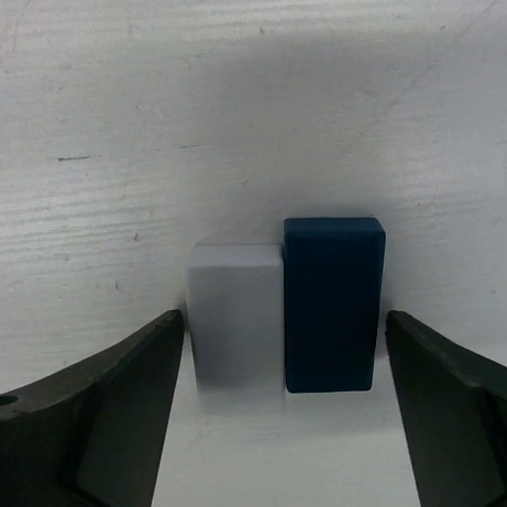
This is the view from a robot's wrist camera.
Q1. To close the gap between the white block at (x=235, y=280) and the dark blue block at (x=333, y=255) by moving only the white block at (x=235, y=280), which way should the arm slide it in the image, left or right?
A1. Right

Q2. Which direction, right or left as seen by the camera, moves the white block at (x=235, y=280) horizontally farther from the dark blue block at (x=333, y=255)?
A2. Left

